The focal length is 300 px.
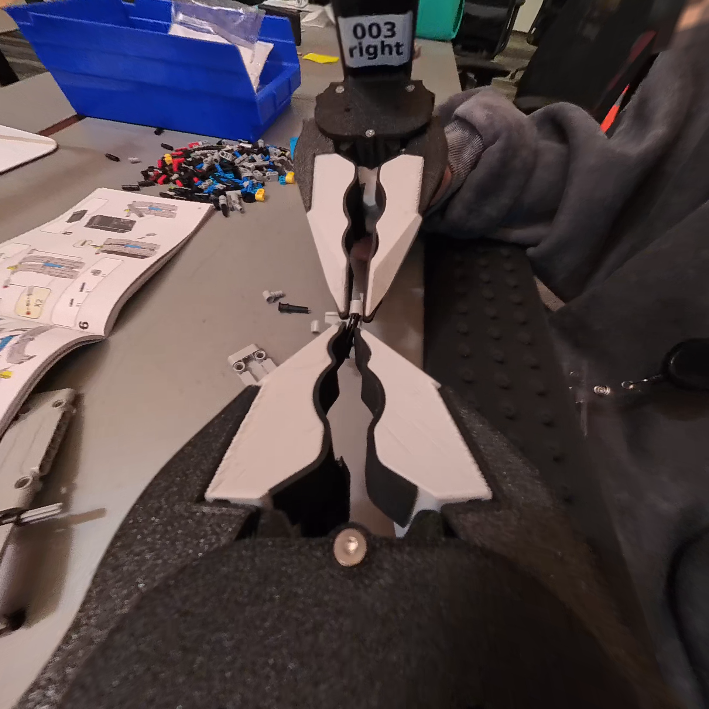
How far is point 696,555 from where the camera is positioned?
15.9 centimetres

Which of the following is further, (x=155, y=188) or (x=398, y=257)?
(x=155, y=188)

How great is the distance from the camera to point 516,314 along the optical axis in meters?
0.238

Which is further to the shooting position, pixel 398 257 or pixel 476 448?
pixel 398 257

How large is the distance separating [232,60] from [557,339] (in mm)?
472

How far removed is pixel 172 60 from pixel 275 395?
493 millimetres

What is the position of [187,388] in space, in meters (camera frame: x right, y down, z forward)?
(-0.113, 0.023, 0.201)

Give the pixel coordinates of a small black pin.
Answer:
(352, 321)

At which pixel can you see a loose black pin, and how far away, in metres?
(293, 308), 0.245 metres

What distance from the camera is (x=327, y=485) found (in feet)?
0.243

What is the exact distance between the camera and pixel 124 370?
0.204 meters

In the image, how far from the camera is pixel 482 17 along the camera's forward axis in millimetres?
2320

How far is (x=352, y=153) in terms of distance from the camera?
185 millimetres

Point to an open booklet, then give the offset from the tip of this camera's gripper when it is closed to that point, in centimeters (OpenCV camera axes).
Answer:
[96,261], offset (-21.3, -6.2, 9.2)

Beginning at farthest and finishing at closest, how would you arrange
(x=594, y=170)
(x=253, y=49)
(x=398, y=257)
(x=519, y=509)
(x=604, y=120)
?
1. (x=604, y=120)
2. (x=253, y=49)
3. (x=594, y=170)
4. (x=398, y=257)
5. (x=519, y=509)

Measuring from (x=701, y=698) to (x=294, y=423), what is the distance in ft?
0.810

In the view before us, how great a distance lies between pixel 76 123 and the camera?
1.370 ft

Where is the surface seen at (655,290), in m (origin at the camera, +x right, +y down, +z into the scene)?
(0.211, -0.045, 0.209)

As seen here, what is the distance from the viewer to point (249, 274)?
0.270 meters

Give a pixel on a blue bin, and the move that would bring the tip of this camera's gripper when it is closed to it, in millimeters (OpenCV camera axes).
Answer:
(153, 68), offset (-249, -339, 216)

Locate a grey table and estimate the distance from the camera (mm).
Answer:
(215,307), 244 mm
